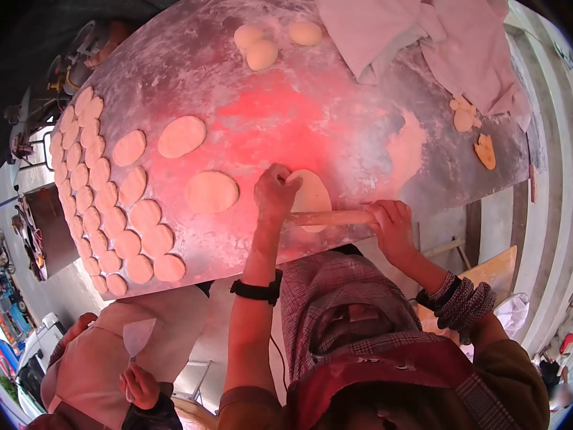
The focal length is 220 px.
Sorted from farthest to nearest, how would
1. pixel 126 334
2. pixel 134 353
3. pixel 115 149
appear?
pixel 115 149
pixel 126 334
pixel 134 353

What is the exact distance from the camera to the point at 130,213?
0.52m

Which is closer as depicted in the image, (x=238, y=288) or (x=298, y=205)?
(x=238, y=288)

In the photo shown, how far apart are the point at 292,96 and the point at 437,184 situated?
36.8 centimetres

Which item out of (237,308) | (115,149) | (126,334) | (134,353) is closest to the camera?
(237,308)

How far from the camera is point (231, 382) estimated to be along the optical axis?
0.23 m

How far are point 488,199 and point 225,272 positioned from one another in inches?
52.69

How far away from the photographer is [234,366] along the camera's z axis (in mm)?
252

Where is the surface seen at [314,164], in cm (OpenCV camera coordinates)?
(5.6, -10.2, 43.5)

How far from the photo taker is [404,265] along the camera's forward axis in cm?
34.2

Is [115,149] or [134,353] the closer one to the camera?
[134,353]

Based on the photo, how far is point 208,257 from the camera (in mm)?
503

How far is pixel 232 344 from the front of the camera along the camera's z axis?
0.917ft

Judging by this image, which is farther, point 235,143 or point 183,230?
point 183,230

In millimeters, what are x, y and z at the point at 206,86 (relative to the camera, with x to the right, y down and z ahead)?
(-182, -296, 415)

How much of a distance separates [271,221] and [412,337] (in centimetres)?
27.7

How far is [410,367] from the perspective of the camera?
171 millimetres

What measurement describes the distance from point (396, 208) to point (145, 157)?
1.916ft

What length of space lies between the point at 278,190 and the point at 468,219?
1477 mm

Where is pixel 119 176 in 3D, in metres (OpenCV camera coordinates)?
(-0.490, -0.123, 0.503)

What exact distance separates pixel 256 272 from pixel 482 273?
1.01 metres

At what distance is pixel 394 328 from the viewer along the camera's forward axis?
0.35 meters

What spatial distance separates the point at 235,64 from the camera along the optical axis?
396 millimetres
